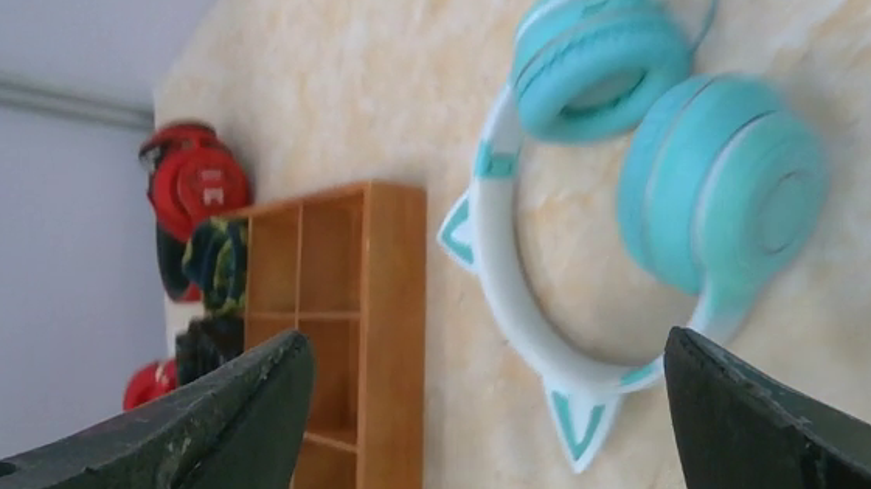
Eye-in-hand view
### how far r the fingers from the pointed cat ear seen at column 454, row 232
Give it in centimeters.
The pointed cat ear seen at column 454, row 232 is 27.0 cm away.

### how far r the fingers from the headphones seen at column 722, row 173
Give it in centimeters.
The headphones seen at column 722, row 173 is 12.8 cm away.

